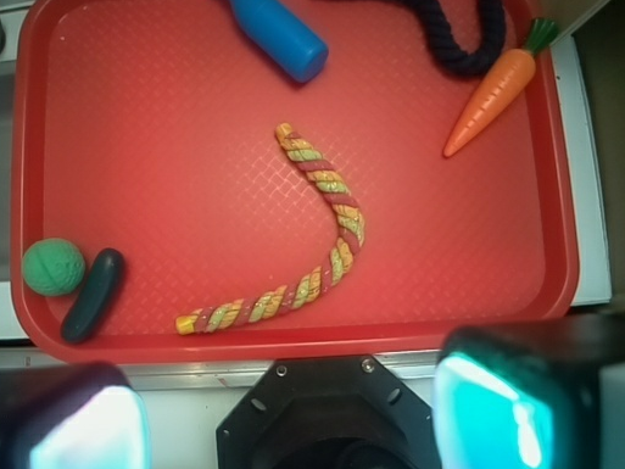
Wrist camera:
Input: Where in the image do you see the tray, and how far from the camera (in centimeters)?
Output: (168, 106), 30.7cm
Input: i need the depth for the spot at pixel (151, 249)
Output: ~29.5cm
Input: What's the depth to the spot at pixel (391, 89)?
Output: ~32.3cm
